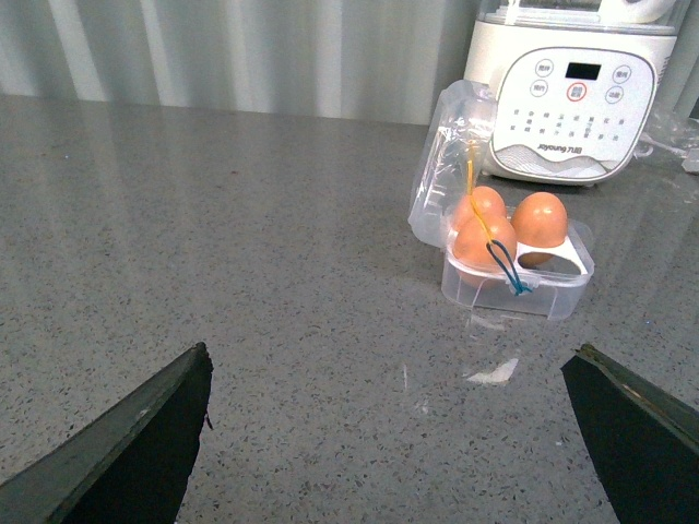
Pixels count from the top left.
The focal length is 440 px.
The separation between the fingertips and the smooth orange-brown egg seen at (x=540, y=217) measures 26.6 cm.
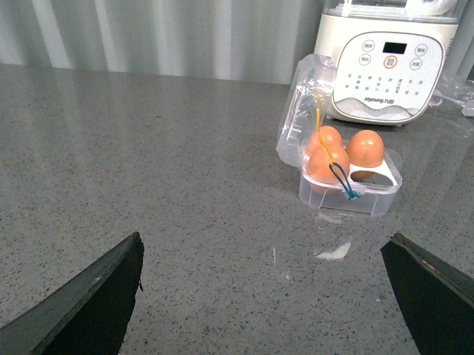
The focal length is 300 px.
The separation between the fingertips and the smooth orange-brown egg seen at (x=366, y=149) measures 26.5 cm.
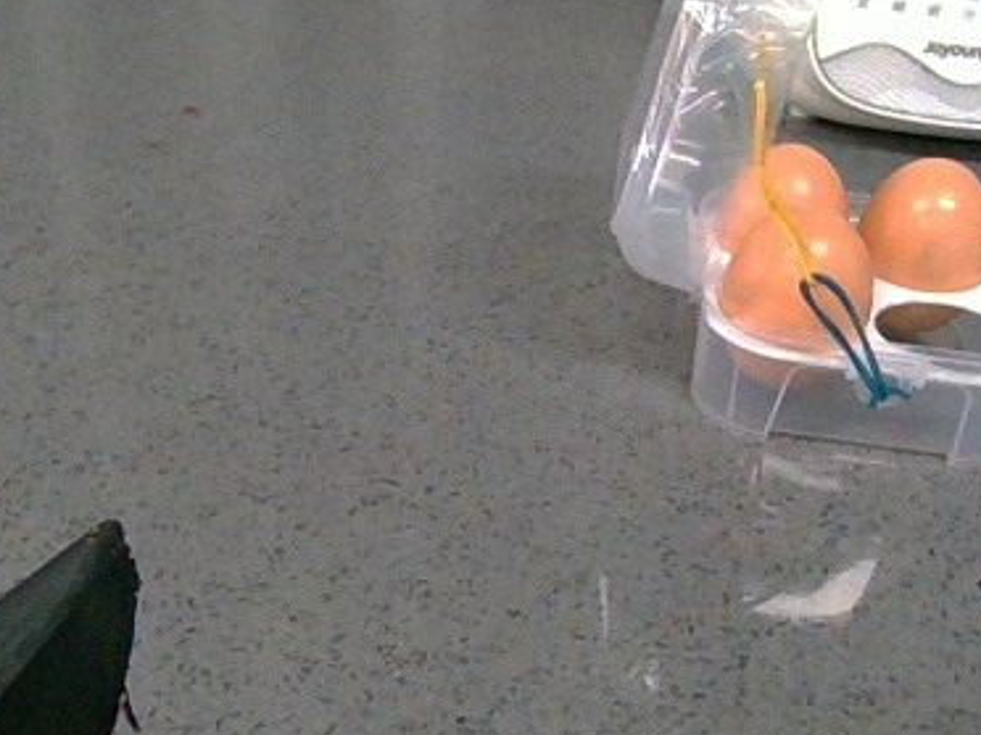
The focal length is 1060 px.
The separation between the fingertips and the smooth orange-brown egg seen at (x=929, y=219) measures 26.6 cm.
